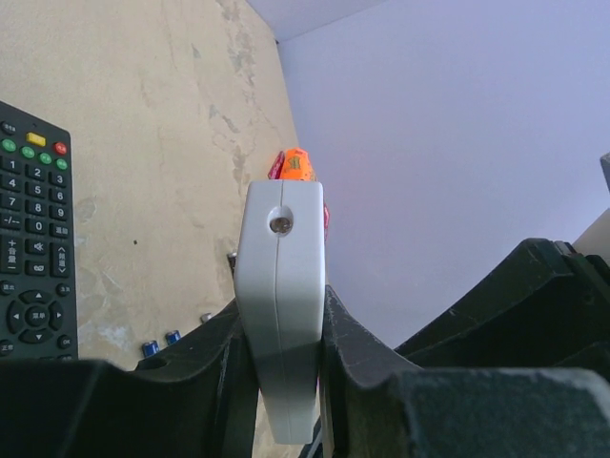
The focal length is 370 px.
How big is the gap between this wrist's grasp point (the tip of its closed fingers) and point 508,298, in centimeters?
9.0

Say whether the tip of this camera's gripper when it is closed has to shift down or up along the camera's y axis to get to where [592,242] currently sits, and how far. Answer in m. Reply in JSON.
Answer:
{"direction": "up", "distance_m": 0.020}

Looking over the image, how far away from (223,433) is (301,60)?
0.84 meters

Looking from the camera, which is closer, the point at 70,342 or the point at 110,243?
the point at 70,342

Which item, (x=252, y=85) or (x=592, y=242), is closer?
(x=592, y=242)

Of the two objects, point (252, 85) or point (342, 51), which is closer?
point (252, 85)

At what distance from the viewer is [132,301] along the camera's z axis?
276 mm

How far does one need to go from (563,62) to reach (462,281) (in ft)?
1.42

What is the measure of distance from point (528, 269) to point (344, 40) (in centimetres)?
75.1

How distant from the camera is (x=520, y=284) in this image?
5.92 inches

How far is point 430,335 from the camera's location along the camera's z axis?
0.17 metres

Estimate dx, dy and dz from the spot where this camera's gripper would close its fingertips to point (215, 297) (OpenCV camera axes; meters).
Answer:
(-0.089, 0.042, 0.231)

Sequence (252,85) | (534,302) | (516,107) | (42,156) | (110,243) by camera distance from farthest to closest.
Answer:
1. (516,107)
2. (252,85)
3. (110,243)
4. (42,156)
5. (534,302)

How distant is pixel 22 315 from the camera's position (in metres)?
0.18

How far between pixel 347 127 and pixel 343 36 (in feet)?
0.62

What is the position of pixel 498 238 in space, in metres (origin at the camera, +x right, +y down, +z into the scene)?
(0.357, 0.012, 0.702)

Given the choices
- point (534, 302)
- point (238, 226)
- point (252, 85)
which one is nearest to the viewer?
point (534, 302)

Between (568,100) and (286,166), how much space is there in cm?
51.7

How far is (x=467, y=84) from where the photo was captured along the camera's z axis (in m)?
0.70

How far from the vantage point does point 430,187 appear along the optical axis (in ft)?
2.41

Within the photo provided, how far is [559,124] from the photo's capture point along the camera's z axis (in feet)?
2.17

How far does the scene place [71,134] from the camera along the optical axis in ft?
0.84

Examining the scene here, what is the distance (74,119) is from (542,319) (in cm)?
30.8

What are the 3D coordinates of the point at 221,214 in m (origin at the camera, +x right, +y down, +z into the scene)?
(-0.102, -0.020, 0.423)

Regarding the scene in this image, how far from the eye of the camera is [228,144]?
0.47 metres

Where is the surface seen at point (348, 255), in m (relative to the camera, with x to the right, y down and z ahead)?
(0.079, 0.049, 0.793)

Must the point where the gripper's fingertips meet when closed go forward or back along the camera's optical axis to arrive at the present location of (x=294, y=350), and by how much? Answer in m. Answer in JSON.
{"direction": "back", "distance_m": 0.052}
